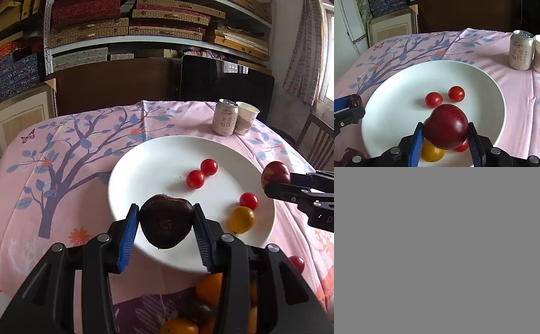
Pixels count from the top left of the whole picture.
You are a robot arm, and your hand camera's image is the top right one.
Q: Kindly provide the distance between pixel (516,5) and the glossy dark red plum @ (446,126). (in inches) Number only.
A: 42.2
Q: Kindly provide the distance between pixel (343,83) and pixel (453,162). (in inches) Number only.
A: 18.2
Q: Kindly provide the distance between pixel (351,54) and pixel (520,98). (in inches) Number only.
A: 60.5
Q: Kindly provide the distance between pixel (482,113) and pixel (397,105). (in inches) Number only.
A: 6.7
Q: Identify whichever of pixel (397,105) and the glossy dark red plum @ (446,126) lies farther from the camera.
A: pixel (397,105)
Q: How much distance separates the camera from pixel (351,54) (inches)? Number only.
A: 48.0
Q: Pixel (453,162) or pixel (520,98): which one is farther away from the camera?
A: pixel (520,98)
